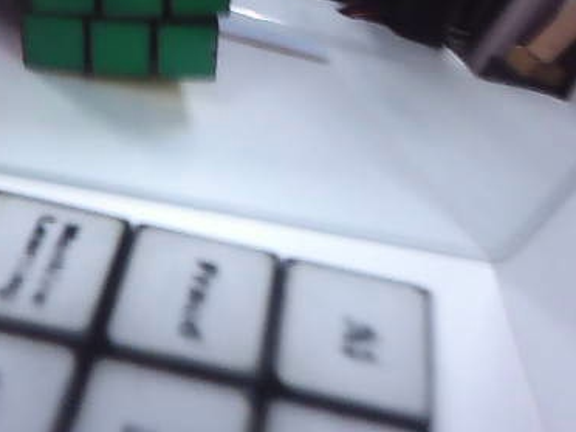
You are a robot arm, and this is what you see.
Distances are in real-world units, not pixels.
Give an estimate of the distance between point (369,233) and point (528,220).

around 6.9 centimetres

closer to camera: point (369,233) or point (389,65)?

point (369,233)

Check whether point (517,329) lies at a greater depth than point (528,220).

no

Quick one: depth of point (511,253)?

around 22.5 centimetres

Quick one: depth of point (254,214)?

around 18.5 centimetres

